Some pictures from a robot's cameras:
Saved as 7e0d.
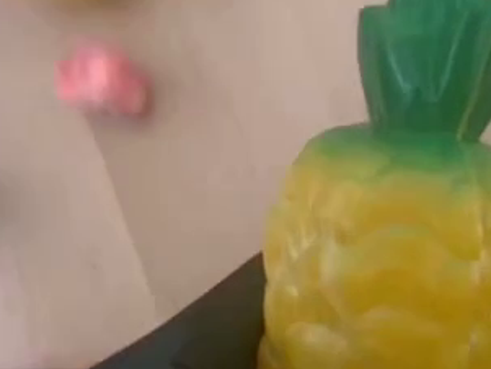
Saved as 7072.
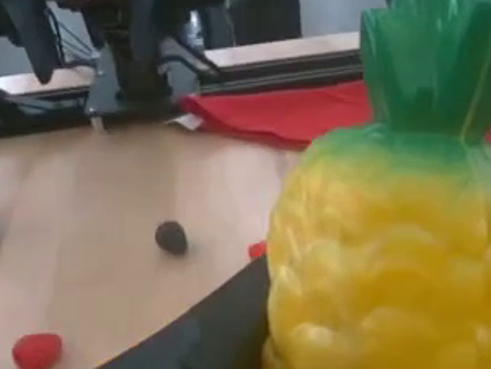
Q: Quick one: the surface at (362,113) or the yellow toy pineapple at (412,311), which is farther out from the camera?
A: I'd go with the surface at (362,113).
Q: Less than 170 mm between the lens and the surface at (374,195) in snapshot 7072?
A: Yes
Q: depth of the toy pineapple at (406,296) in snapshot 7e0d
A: The toy pineapple at (406,296) in snapshot 7e0d sits about 64 mm away.
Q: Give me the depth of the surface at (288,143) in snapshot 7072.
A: Estimated at 546 mm.
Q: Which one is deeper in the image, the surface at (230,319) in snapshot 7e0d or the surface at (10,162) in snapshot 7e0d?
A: It's the surface at (10,162) in snapshot 7e0d.
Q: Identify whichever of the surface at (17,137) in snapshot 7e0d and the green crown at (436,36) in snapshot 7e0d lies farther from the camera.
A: The surface at (17,137) in snapshot 7e0d, I'd say.
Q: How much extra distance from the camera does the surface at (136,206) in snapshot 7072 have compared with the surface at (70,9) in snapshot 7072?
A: It's 90 mm deeper.
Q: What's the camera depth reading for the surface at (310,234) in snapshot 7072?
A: 74 mm or so.
